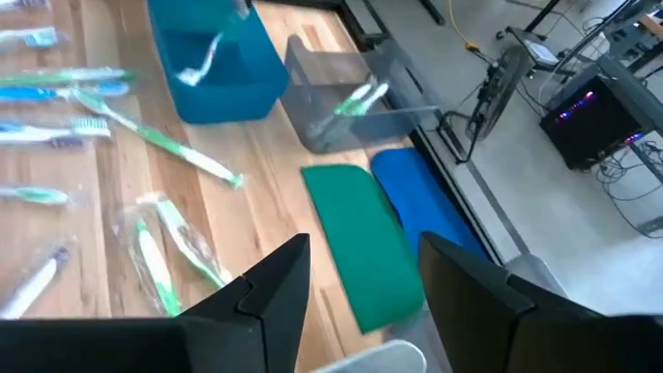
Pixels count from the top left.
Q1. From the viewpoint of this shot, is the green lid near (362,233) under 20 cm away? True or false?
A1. false

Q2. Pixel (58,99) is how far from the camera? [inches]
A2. I'd estimate 13.3 in.

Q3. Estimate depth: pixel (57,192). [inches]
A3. Somewhere near 11.5 in.

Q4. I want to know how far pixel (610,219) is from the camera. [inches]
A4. Approximately 92.4 in.

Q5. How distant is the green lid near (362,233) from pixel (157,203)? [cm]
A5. They're about 21.8 cm apart.

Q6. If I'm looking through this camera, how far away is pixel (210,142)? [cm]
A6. 38.4 cm from the camera.

